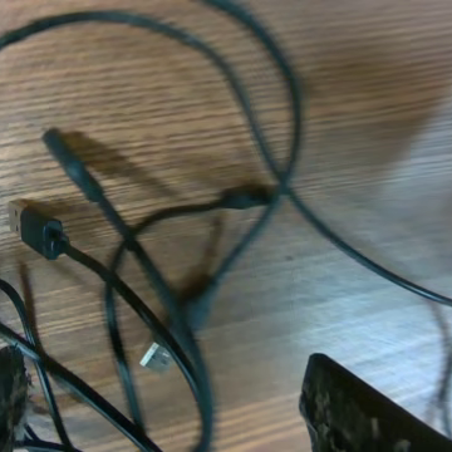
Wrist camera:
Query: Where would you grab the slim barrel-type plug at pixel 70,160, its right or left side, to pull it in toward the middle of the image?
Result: right
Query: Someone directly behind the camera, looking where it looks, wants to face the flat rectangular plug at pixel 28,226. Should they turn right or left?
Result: left
